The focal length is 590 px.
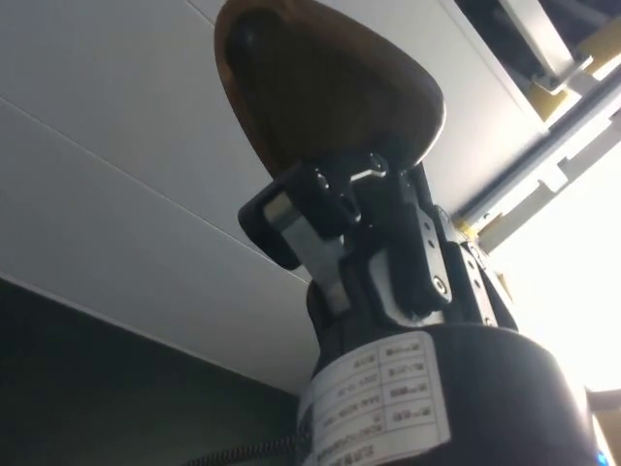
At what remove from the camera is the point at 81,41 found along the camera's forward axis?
1129mm

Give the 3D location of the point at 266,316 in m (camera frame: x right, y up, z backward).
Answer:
(-0.137, -0.219, -1.756)

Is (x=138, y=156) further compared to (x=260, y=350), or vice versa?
(x=260, y=350)

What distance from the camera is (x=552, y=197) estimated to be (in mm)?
1767

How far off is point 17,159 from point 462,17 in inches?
38.99

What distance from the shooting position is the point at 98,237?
1.40m

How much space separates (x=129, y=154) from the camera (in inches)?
51.27

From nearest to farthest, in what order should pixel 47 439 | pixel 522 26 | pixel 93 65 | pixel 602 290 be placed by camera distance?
pixel 93 65 < pixel 47 439 < pixel 522 26 < pixel 602 290

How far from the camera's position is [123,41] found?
115.4cm

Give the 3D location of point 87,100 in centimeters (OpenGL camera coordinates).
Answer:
(-45.3, 28.9, -120.1)

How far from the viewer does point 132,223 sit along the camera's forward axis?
1.41 metres

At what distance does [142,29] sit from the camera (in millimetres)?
1152

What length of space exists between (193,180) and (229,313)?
1.532ft

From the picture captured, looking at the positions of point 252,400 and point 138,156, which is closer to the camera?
point 138,156

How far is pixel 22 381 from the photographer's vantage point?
1.33 m

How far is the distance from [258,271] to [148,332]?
1.142 ft

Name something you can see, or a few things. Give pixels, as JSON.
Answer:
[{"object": "cup", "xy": [325, 97]}]

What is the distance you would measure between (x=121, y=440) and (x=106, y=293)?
1.184ft
